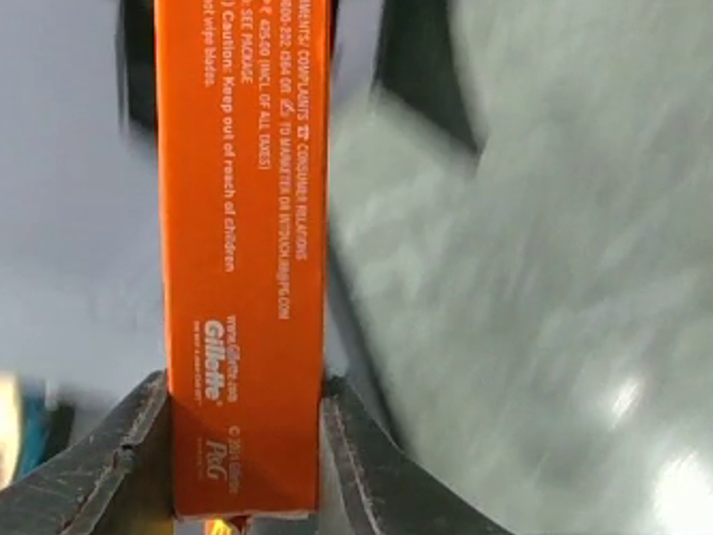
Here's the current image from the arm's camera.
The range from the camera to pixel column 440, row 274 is 618 mm.
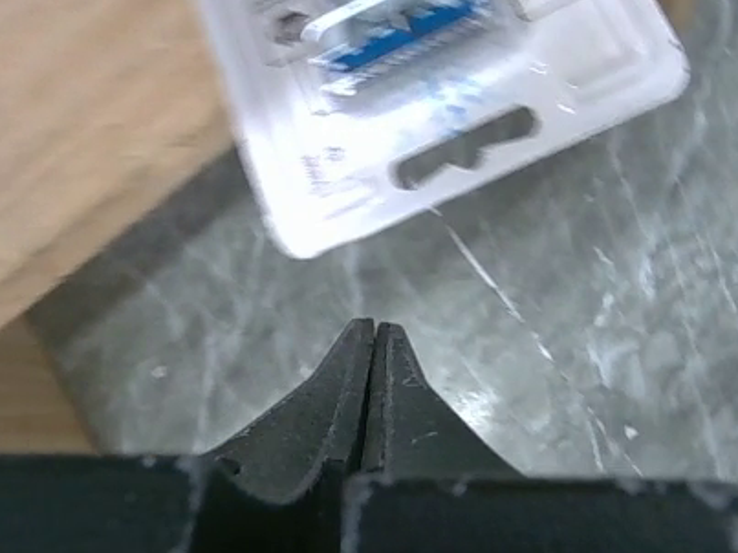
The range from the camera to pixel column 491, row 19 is 170 mm.
